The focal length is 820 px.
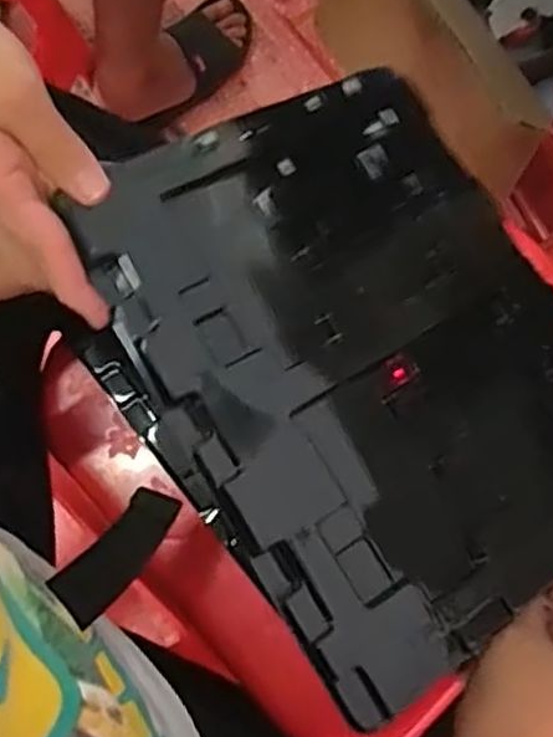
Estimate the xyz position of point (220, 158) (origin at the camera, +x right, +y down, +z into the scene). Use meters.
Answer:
(-0.029, -0.108, 0.412)

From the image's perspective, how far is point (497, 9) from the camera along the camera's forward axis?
2.414ft

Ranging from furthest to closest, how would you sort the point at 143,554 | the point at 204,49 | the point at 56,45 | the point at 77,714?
the point at 204,49, the point at 56,45, the point at 143,554, the point at 77,714

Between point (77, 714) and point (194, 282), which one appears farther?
point (194, 282)

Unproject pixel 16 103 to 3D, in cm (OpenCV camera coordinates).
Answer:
(-10.2, -10.4, 31.3)

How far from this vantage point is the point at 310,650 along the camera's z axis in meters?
0.359

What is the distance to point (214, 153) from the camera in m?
0.410

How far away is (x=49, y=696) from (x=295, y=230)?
0.845ft

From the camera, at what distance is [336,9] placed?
95.9cm

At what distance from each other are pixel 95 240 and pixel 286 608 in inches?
7.33

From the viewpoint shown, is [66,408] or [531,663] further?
[66,408]

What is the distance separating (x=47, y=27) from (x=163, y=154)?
1.885 ft

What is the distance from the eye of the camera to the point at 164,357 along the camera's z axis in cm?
37.6

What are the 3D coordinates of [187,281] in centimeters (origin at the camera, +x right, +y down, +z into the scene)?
(-4.3, -4.2, 39.0)

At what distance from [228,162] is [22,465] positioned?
218 millimetres

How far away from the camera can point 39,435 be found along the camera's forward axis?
48.9cm

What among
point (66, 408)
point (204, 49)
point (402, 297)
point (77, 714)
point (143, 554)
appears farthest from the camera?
point (204, 49)

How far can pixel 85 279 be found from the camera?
1.201 ft

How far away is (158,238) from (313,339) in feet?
0.300

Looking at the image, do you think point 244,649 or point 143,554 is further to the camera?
point 244,649

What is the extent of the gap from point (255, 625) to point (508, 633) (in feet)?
0.489

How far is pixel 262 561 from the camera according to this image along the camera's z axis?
0.368m

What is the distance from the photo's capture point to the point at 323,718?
46.0 centimetres
